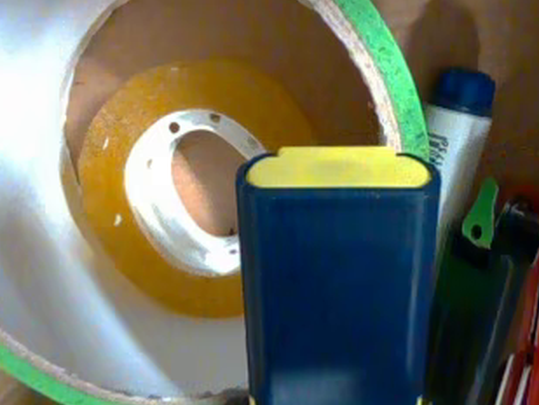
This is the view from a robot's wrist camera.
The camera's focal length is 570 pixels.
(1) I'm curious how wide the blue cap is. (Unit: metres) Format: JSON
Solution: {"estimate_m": 0.012}
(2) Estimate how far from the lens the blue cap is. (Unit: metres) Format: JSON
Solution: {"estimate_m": 0.119}
